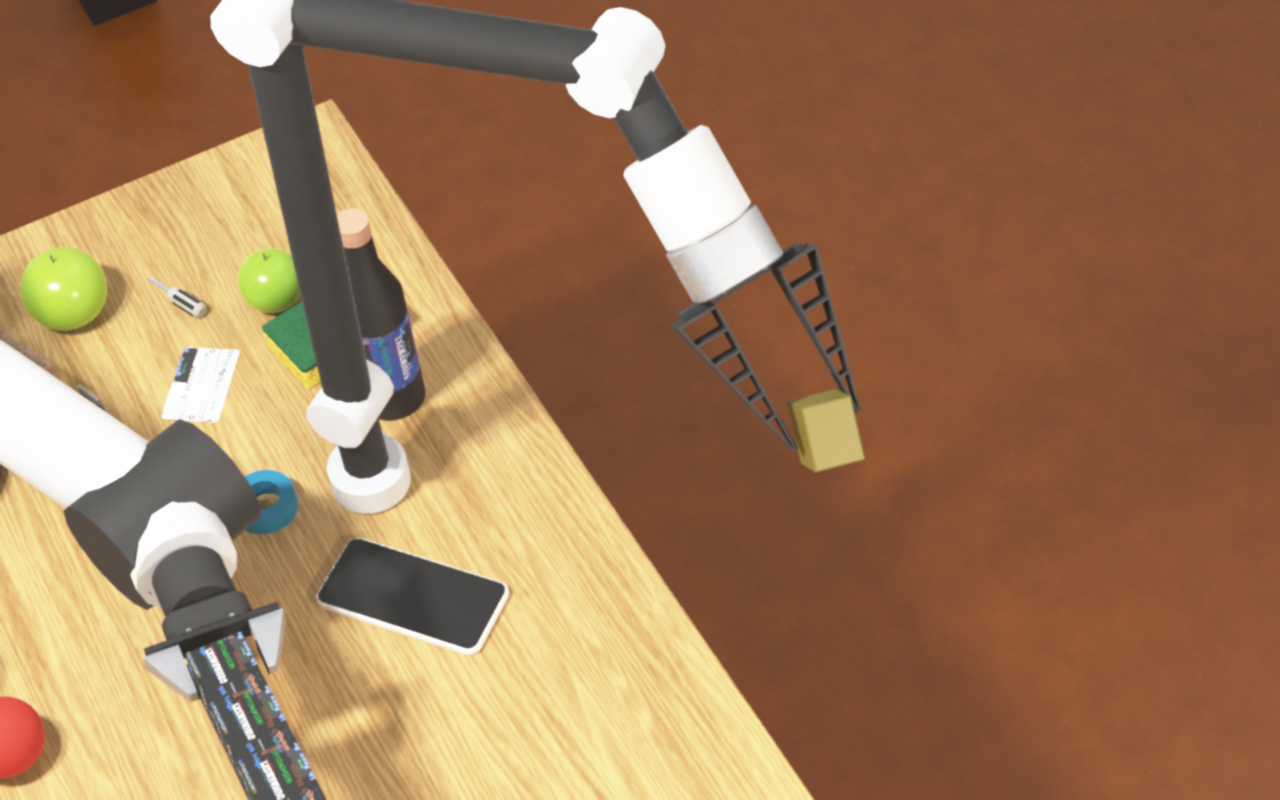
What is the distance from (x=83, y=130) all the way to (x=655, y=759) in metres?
1.984

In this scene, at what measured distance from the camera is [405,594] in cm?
189.1

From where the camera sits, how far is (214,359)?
6.836 ft

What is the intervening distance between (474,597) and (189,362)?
0.400 m

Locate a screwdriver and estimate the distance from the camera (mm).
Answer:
[182,299], 2114 mm

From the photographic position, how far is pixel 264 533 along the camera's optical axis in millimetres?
1950

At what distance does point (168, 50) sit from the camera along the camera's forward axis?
352.6cm

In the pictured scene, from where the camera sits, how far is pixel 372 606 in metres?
1.885

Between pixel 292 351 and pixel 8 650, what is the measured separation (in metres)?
0.371

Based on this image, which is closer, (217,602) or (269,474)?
(217,602)

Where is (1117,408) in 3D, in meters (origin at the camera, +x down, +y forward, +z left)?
(0.011, 2.943, -0.632)

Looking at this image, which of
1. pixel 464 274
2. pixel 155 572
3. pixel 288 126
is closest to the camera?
pixel 288 126

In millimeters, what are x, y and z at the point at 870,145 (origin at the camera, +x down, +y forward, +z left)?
(-376, 3285, -340)

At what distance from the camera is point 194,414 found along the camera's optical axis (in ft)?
6.702

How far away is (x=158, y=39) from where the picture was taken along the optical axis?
3544 mm

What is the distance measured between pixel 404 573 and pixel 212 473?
220 millimetres

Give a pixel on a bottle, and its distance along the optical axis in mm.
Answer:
[382,316], 1918 mm

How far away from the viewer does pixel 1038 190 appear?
320.4cm

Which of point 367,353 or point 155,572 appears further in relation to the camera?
point 367,353
